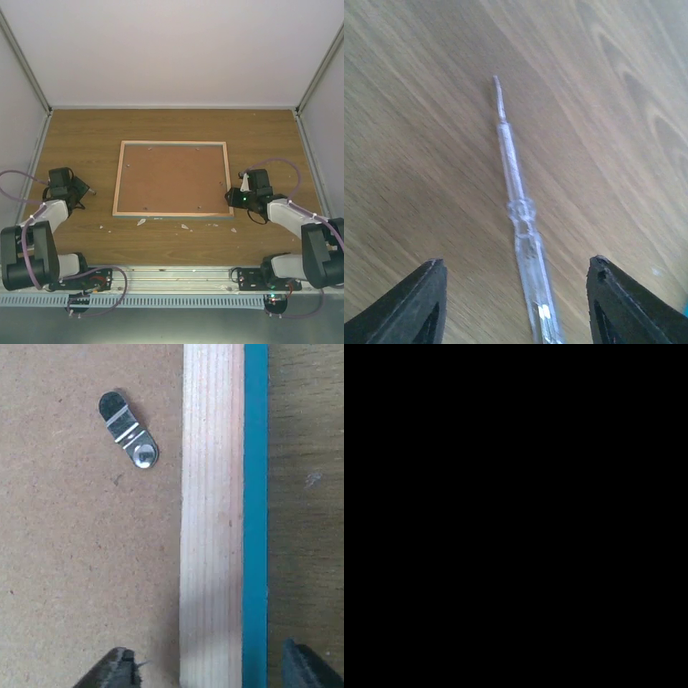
the metal turn clip at (129, 433) depth value ... 12.3 centimetres
the spot at pixel (15, 409) depth (from camera) ... 14.3 centimetres
far object the spot at pixel (183, 531) vs the spot at pixel (67, 414) ... the spot at pixel (67, 414)
more remote of the spot at pixel (59, 589) and the spot at pixel (229, 536) ... the spot at pixel (59, 589)
depth of the spot at pixel (79, 575) ... 12.8 centimetres
